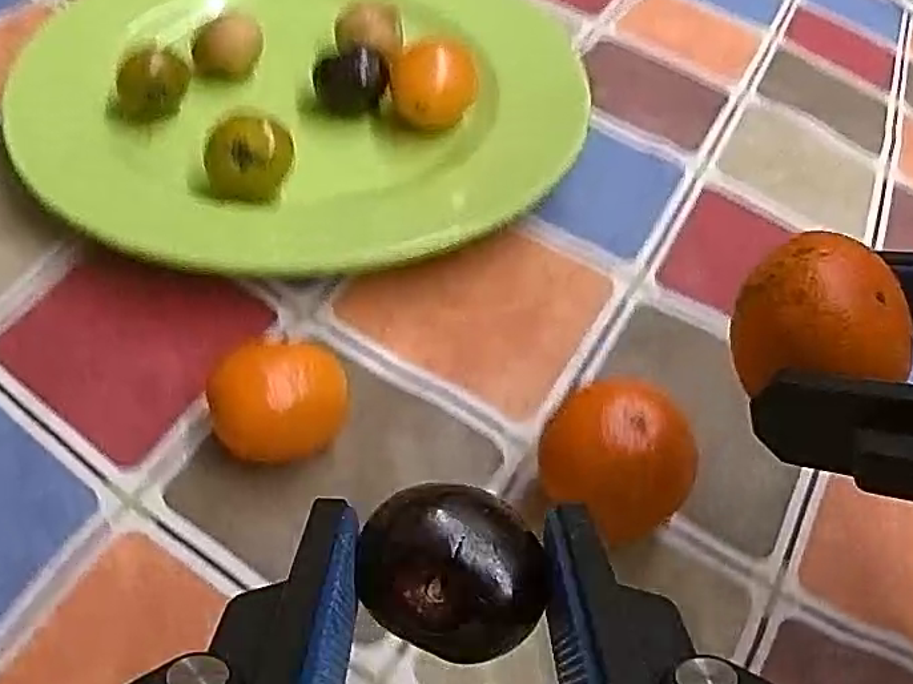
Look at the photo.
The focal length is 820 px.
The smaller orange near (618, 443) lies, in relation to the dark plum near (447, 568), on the right side of it in the image.
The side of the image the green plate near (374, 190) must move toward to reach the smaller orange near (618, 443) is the right.
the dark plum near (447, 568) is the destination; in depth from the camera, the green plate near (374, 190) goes closer
